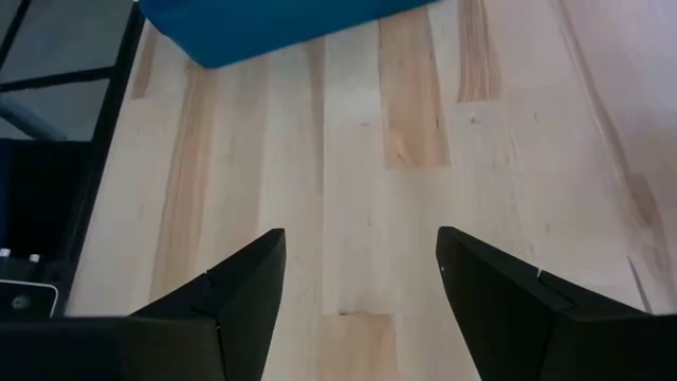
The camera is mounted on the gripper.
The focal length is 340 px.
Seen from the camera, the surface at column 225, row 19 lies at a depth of 25.5 centimetres.
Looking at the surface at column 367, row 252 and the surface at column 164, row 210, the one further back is the surface at column 164, row 210.
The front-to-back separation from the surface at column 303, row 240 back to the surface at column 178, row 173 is 4.0 centimetres.
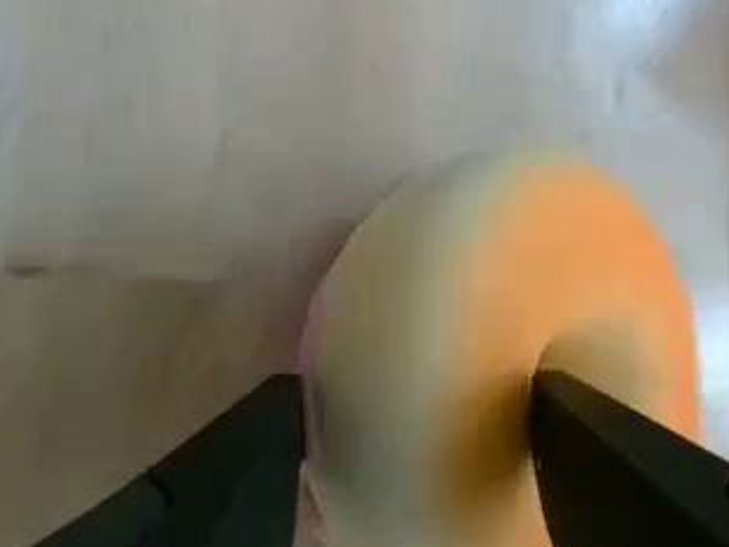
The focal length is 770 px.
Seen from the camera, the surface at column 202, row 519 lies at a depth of 6.5 centimetres.
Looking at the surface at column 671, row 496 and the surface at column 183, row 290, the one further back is the surface at column 183, row 290.
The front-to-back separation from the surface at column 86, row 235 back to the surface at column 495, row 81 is 4.1 centimetres.
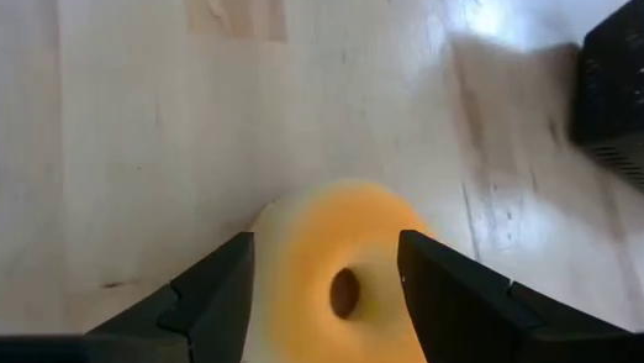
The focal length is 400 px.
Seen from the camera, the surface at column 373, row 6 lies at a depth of 20.1 centimetres.
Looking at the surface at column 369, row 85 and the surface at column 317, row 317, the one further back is the surface at column 369, row 85.
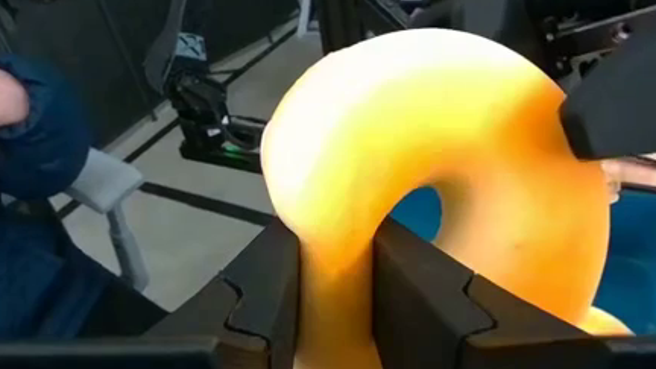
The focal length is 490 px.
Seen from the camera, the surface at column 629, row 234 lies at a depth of 43.3 centimetres.
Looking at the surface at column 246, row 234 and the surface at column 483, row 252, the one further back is the surface at column 246, row 234.
